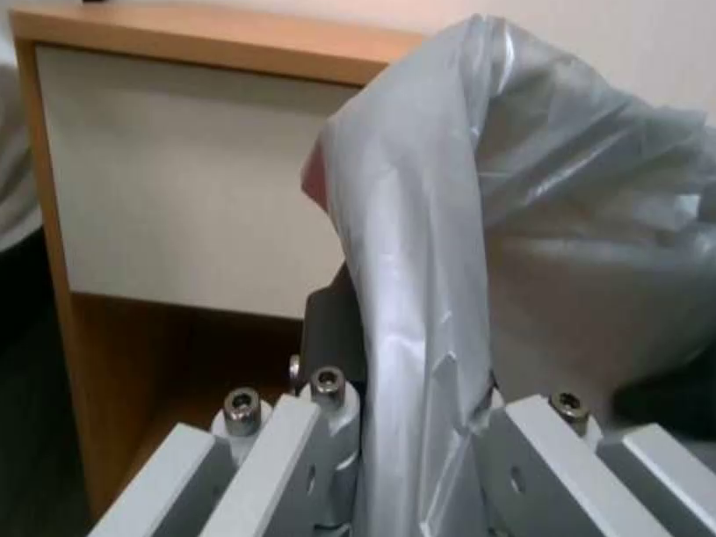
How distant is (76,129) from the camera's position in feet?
0.96

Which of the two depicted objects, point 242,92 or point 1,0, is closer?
point 242,92

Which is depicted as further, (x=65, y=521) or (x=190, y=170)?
(x=65, y=521)

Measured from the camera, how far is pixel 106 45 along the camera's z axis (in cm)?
26.4

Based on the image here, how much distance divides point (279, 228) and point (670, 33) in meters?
0.60

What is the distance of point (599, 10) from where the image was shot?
59.2cm

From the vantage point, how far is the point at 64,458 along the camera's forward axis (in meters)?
0.55

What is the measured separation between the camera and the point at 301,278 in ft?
1.12

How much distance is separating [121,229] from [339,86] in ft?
0.61

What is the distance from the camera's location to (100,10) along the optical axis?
13.05 inches

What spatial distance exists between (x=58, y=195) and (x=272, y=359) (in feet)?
1.30

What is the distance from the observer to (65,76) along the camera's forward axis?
282mm

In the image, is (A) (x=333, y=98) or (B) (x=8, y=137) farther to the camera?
(B) (x=8, y=137)

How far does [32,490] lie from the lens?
50.4 cm

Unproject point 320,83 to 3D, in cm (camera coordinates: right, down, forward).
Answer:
(-2.5, -9.2, 28.6)

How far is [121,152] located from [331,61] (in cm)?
16.1

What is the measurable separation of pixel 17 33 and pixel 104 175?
0.268 ft

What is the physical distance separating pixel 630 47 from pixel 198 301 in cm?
62.4

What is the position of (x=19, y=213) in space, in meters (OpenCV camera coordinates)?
(-0.301, -0.037, 0.365)

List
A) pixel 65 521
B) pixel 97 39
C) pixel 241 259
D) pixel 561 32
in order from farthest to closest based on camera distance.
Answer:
pixel 561 32
pixel 65 521
pixel 241 259
pixel 97 39

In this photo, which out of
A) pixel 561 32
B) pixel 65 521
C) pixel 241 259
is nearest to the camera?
pixel 241 259

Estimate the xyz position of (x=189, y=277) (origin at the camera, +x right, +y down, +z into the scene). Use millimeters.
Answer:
(-135, 5, 336)

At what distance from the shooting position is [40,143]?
0.29 meters
